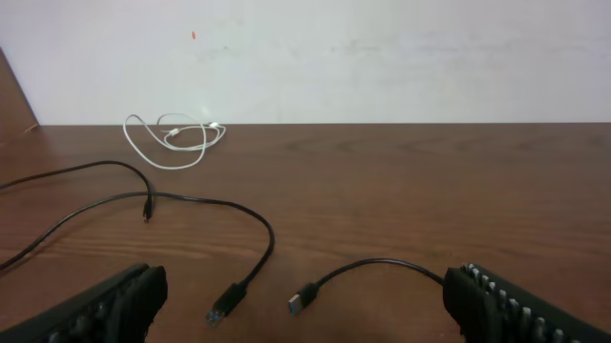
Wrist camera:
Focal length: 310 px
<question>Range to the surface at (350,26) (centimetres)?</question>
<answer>52.5 centimetres</answer>
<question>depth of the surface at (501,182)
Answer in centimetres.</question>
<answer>43.3 centimetres</answer>
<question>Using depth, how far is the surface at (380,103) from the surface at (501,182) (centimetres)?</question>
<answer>25.4 centimetres</answer>
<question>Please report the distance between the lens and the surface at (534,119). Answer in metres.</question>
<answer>0.605 metres</answer>
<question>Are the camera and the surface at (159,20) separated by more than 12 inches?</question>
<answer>Yes</answer>
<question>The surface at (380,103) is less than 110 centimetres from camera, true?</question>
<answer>Yes</answer>
